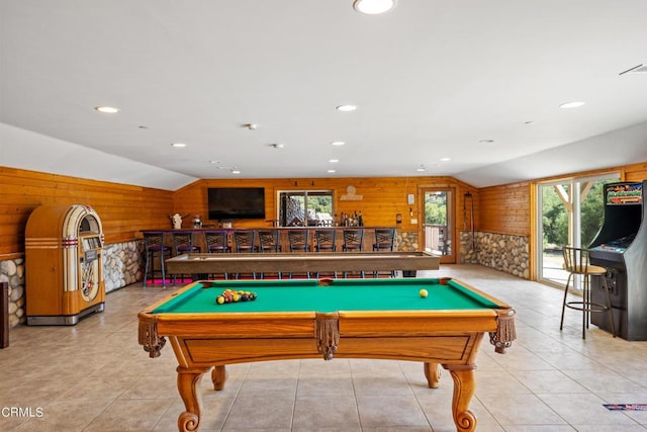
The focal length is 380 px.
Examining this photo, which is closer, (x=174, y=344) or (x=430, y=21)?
(x=430, y=21)

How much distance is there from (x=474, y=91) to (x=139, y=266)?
305 inches

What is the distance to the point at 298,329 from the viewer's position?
7.50 ft

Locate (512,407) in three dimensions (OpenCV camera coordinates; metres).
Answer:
(1.40, 1.42, 2.86)

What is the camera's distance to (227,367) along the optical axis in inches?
144

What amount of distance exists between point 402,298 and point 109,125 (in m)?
3.57

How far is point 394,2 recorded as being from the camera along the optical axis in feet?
5.70

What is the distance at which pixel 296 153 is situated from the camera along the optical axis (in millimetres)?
6285

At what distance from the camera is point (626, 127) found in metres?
4.46

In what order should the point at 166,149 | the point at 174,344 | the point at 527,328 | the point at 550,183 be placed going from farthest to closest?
the point at 550,183
the point at 166,149
the point at 527,328
the point at 174,344

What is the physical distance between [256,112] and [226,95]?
57 centimetres

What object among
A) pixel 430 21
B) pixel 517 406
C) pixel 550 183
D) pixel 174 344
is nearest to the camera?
pixel 430 21

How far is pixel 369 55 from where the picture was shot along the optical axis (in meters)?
2.35

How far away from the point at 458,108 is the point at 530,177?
5.01 metres

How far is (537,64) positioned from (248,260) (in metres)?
4.03

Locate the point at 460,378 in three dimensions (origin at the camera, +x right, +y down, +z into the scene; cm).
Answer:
(87, 103, 243)

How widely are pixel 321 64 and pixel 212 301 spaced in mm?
1836

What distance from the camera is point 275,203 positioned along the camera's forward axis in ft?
34.4

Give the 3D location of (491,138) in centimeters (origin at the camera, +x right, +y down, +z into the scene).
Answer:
(223, -103, 509)

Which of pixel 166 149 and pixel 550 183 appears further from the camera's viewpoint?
pixel 550 183

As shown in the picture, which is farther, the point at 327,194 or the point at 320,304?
the point at 327,194

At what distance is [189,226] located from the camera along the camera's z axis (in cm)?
1045

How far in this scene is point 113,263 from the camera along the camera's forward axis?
7309mm
